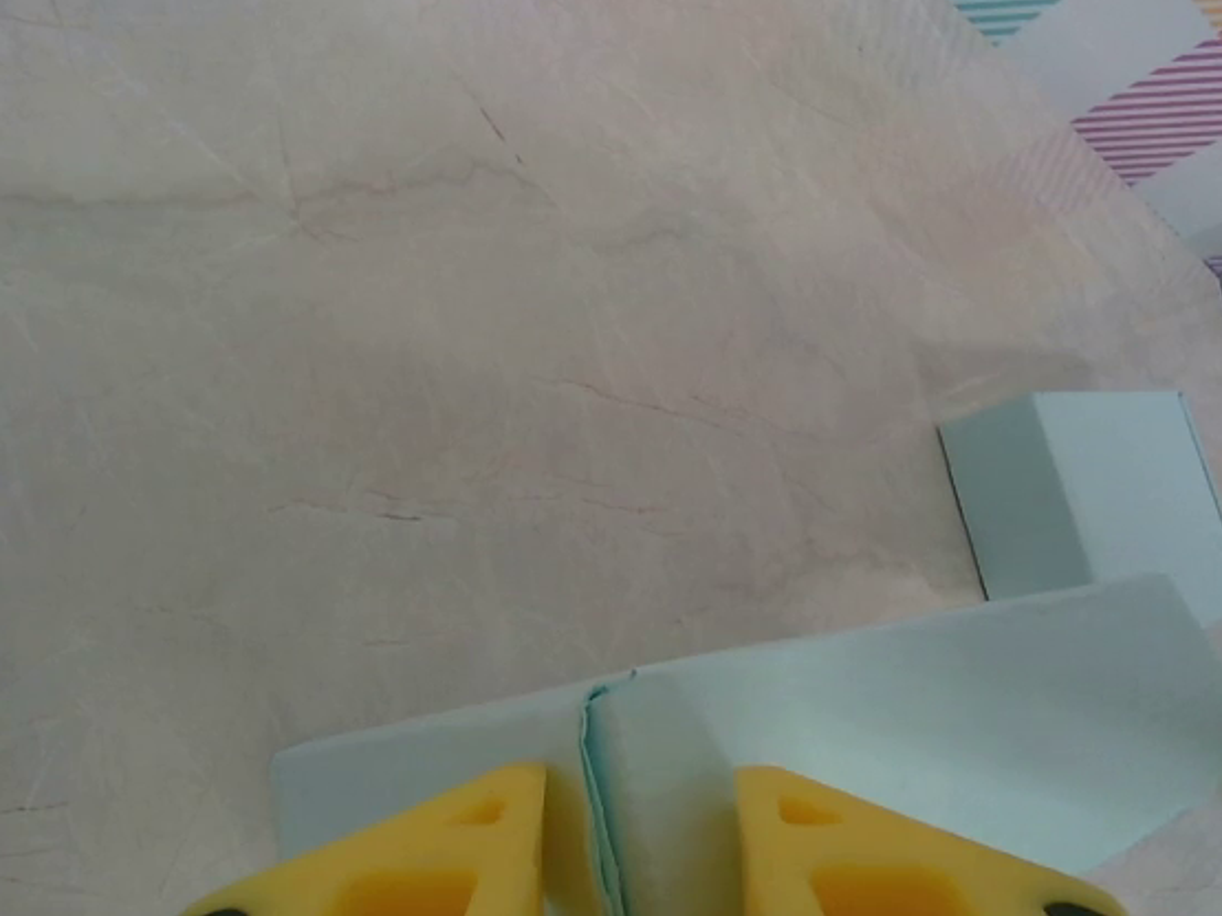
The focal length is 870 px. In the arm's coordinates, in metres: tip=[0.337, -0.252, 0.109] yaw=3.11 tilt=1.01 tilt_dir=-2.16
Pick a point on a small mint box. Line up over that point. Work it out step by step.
Small mint box: at (1082, 487)
Where the gripper would land: (640, 818)
Gap right in the picture: about 0.247 m
Gap up in the picture: about 0.107 m
Picture right, in the arm's axes = (cos(yaw), sin(yaw)) = (cos(3.11), sin(3.11)) = (-1.000, 0.032)
Picture up, in the arm's axes = (-sin(yaw), cos(yaw)) = (-0.032, -1.000)
Move = gap right * picture right + gap up * picture up = 0.247 * (-1.000, 0.032) + 0.107 * (-0.032, -1.000) = (-0.250, -0.099) m
Goal = tip + move = (0.337, -0.252) + (-0.250, -0.099) = (0.087, -0.351) m
Length of the move = sqrt((-0.250)^2 + (-0.099)^2) = 0.269 m
Lined up before moving (within 0.02 m)? 0.269 >= 0.02, so no
